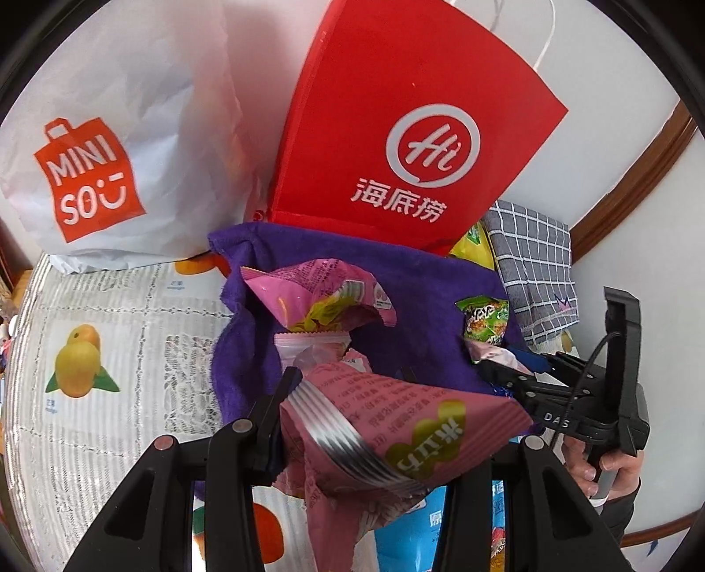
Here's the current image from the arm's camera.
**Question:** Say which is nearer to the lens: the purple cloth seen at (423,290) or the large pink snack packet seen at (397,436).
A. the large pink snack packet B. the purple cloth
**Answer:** A

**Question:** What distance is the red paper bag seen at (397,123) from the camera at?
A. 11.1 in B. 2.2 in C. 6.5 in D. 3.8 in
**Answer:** C

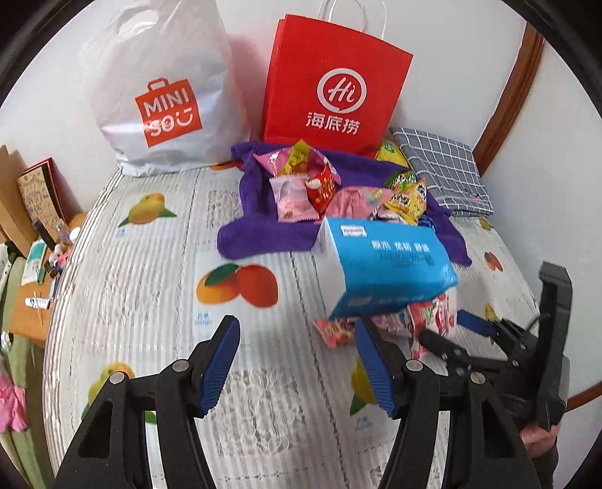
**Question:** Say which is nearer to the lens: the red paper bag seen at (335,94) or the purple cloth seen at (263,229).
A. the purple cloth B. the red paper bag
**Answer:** A

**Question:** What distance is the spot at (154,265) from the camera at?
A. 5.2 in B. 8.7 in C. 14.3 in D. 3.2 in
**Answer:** B

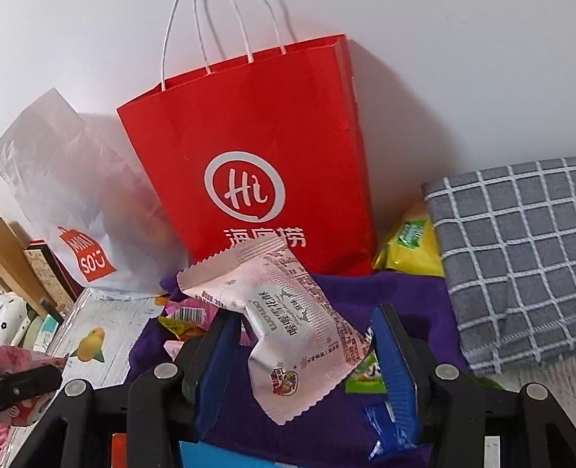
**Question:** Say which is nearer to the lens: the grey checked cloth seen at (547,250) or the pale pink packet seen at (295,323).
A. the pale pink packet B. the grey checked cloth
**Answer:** A

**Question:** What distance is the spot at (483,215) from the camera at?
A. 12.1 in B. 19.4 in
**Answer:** A

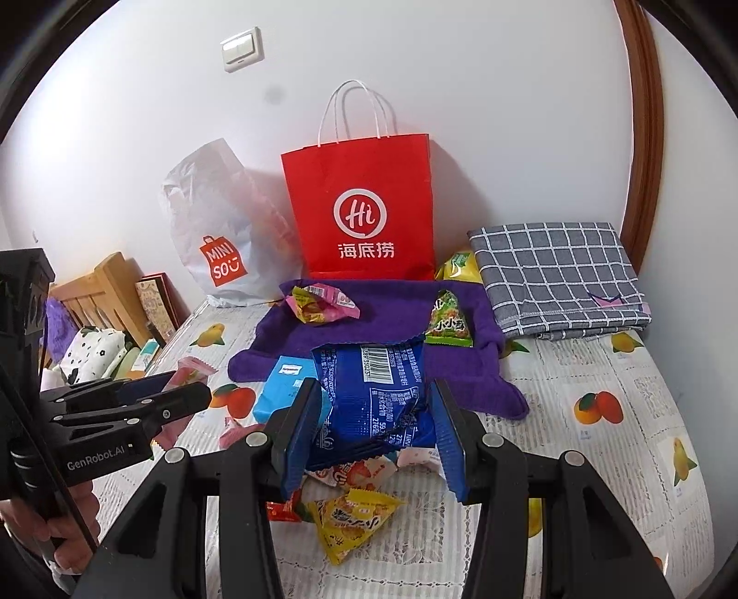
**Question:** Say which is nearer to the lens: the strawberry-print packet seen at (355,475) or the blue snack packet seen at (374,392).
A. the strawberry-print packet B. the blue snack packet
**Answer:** B

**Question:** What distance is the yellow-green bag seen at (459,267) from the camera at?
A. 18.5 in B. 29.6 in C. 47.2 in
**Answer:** A

